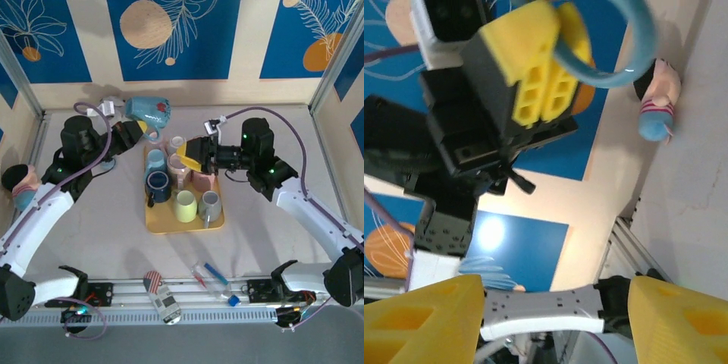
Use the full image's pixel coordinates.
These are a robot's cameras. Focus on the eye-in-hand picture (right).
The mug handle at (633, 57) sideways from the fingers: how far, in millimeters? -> right: 32 millimeters
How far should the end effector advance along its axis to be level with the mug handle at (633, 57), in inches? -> about 2.6 inches
